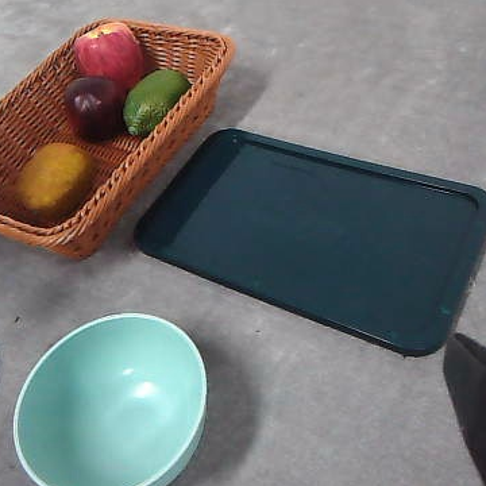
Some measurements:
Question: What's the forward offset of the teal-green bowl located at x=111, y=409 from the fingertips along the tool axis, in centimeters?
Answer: 23.4 cm.

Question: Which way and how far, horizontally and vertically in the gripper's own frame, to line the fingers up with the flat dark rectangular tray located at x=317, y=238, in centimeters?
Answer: Right: 7.8 cm, then down: 12.6 cm.

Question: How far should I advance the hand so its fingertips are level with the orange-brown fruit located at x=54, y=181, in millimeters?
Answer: 390 mm.

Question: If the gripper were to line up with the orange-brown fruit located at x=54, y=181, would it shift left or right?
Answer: Left.

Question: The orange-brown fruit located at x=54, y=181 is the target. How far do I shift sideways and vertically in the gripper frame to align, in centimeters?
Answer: Left: 14.2 cm, then down: 9.4 cm.

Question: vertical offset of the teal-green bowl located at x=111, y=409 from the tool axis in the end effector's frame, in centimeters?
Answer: Down: 20.6 cm.

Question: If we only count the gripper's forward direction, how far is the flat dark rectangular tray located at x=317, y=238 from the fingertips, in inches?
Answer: 13.5 in.

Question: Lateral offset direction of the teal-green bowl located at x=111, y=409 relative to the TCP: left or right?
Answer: Left.

